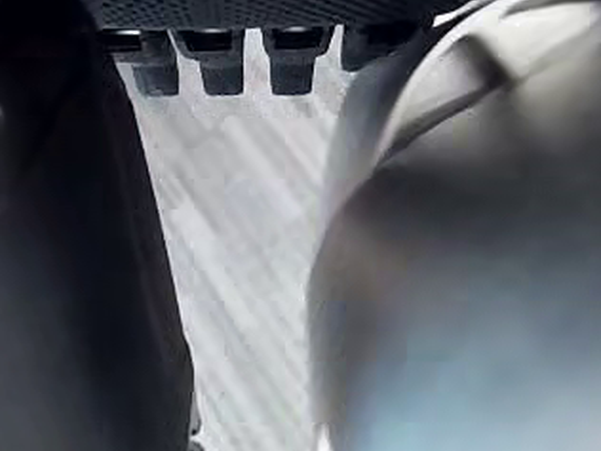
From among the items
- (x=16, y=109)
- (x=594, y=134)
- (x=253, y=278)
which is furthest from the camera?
(x=253, y=278)

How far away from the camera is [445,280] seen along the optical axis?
0.122 metres

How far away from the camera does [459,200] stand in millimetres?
133

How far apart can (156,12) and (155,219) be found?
2.8 centimetres

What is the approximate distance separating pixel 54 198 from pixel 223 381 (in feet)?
2.101

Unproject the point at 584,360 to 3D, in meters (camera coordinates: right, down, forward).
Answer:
(0.047, 0.022, 0.105)

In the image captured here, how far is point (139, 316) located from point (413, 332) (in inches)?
2.75

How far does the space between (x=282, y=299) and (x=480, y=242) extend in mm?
520

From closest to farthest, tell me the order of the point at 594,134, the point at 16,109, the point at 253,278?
the point at 16,109
the point at 594,134
the point at 253,278

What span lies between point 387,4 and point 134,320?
0.050m

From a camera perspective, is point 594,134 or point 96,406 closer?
point 96,406

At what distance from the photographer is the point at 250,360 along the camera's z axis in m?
0.650

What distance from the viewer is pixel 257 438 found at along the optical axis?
0.651 metres

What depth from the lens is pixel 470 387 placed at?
0.111m

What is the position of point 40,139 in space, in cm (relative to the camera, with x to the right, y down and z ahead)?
(-2.2, -0.7, 4.7)

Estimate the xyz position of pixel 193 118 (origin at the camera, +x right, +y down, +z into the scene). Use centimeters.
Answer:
(-12.8, -12.7, 66.4)

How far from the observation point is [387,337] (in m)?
0.122

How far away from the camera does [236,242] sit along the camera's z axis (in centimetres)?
65.1

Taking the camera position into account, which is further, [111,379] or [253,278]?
[253,278]

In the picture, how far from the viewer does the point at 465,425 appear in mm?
109

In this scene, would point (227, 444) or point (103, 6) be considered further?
point (227, 444)

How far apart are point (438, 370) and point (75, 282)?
80 mm

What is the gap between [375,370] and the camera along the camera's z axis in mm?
121
